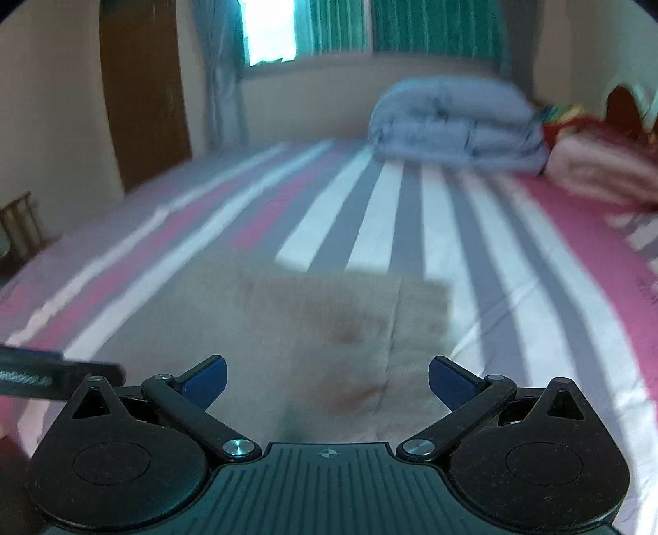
- how far between the folded duvet at pixel [457, 127] and the point at [293, 98]
- approx. 1.34 m
- From this vantage point, how far off is the folded duvet at pixel [457, 127]?
- approx. 0.70 m
- Camera-to-point at [554, 489] range?
- approx. 0.04 m
